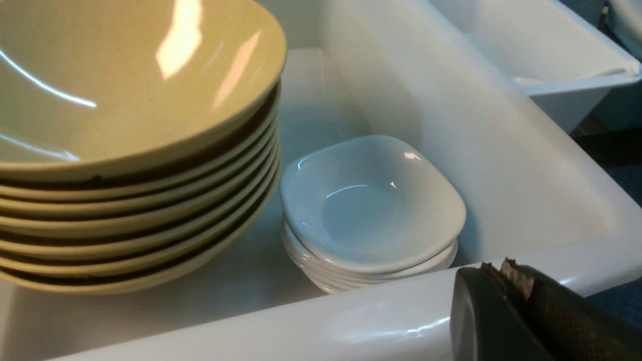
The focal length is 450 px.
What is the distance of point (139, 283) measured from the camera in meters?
0.26

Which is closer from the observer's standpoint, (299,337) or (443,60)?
(299,337)

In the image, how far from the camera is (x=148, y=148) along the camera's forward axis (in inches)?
8.23

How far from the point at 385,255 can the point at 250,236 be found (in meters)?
0.13

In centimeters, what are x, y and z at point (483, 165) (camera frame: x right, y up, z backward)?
(11.6, 1.5, -32.8)

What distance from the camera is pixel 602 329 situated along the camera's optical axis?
8.7cm

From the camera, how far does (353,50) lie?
1.720ft

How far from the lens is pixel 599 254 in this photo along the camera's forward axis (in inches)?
8.44

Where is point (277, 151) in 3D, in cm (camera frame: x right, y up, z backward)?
(-3.4, 2.6, -33.2)

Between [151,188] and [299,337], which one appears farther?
[151,188]

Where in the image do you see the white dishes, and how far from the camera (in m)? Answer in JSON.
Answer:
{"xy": [374, 205], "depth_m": 0.360}

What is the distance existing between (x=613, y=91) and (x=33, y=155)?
0.54 meters

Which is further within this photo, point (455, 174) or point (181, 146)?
point (455, 174)

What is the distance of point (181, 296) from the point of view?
34.3cm

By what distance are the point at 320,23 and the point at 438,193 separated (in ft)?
1.12

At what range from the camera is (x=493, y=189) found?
32.2cm

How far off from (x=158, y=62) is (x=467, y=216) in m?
0.27

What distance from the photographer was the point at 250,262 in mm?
367
